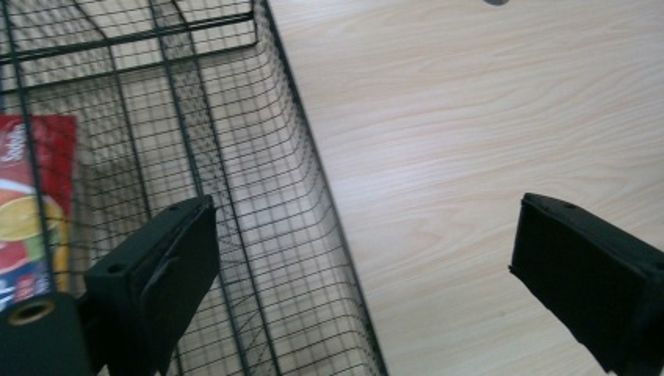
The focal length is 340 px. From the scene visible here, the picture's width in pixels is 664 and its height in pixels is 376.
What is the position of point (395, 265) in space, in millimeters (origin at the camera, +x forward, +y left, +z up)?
(328, -61, -75)

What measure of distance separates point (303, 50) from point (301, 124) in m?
0.17

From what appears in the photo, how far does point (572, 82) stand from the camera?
402 millimetres

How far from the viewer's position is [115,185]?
0.31 metres

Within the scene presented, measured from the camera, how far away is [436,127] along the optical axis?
36.7 centimetres

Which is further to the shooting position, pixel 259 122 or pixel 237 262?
pixel 259 122

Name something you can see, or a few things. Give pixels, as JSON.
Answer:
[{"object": "boxed carton", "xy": [35, 206]}]

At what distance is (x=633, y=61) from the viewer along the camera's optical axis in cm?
42.0

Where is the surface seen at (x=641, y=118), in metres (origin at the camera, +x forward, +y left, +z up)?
(0.402, -0.368, 0.083)

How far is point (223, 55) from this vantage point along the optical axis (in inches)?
13.98

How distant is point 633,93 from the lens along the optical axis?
40.9 centimetres

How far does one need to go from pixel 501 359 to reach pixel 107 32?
50.4 centimetres

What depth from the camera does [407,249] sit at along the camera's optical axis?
33.3cm

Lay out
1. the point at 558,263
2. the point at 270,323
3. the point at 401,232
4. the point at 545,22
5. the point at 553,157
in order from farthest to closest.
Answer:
1. the point at 545,22
2. the point at 553,157
3. the point at 401,232
4. the point at 270,323
5. the point at 558,263

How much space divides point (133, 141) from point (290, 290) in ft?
0.68

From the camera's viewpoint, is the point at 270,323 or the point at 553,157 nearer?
the point at 270,323

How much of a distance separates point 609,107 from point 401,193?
0.28 metres

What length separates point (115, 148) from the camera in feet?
1.05
